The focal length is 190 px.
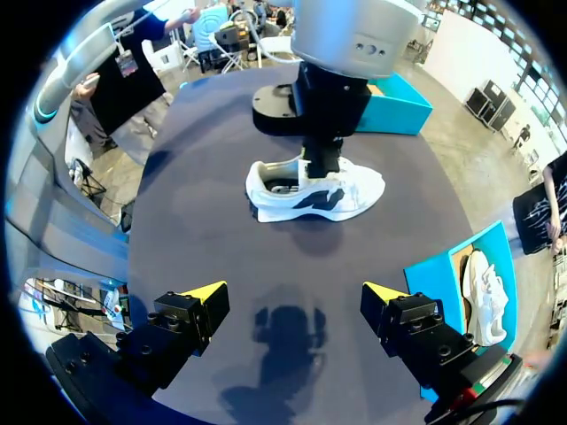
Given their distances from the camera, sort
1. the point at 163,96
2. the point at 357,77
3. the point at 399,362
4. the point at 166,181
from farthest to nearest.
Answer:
the point at 163,96, the point at 166,181, the point at 399,362, the point at 357,77

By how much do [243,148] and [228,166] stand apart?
0.070 metres

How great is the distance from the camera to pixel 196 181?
411 mm

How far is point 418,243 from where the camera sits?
1.224 ft

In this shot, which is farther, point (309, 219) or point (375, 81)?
point (375, 81)

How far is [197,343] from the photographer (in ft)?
0.206

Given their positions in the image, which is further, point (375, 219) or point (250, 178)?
point (375, 219)

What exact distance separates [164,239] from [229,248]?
168mm

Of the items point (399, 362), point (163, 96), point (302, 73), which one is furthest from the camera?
point (163, 96)

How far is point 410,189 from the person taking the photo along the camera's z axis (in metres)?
0.434

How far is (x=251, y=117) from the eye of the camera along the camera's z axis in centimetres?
51.5

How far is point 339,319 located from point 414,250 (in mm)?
232

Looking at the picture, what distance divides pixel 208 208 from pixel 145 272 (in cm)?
22.2

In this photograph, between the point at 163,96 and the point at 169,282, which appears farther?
the point at 163,96

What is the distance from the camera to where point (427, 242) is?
37.6 centimetres

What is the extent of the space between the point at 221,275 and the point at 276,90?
32.3 centimetres

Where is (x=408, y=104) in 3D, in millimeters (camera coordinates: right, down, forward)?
(336, -335, 404)

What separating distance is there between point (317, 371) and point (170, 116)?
913 millimetres

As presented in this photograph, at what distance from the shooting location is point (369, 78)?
0.349 ft

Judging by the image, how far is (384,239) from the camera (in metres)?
0.374

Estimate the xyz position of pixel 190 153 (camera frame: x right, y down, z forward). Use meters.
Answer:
(-0.299, -0.182, 0.449)

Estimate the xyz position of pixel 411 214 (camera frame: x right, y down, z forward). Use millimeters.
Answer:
(289, -7, 403)

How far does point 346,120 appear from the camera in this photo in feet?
0.548
